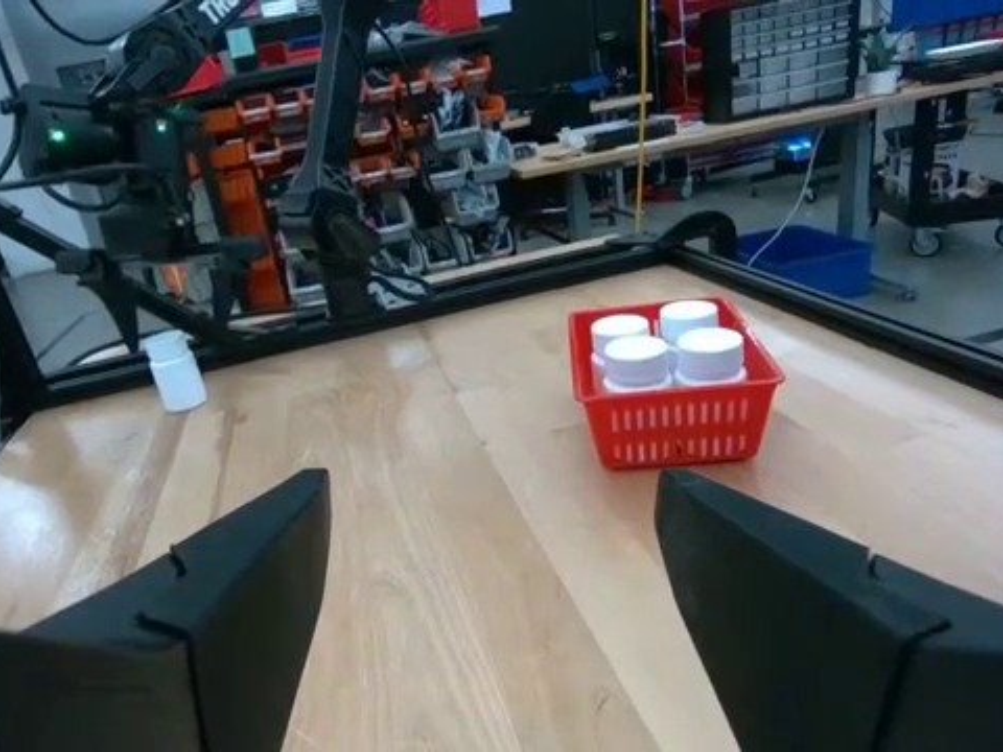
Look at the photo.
Operator: gripper aperture needed for the small white cylinder at (707, 345)? Roughly is fine.
Robot: 35 mm
Operator: The small white cylinder at (707, 345) is how far from the camera? Roughly is fine.
Robot: 388 mm
